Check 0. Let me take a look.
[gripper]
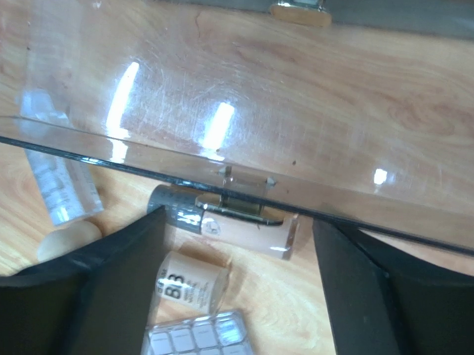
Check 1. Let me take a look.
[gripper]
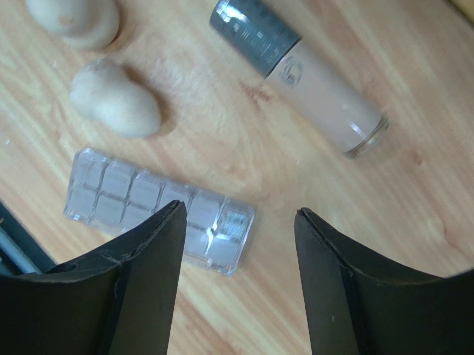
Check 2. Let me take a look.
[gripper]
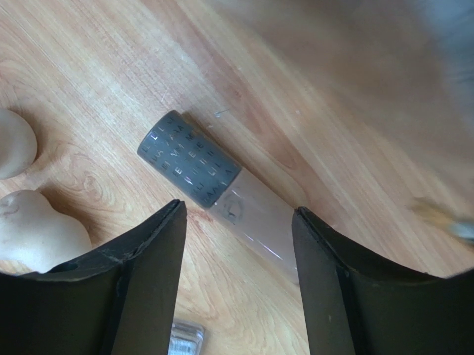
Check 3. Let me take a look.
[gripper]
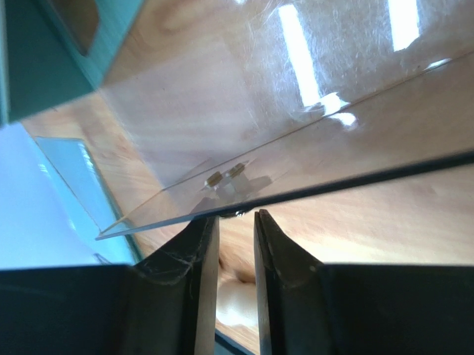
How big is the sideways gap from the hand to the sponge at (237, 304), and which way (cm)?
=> 0.2 centimetres left.
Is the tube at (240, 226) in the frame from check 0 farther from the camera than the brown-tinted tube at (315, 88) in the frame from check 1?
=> Yes.
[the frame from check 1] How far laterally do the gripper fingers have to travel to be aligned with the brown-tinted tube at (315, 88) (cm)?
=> 4.1 centimetres right.
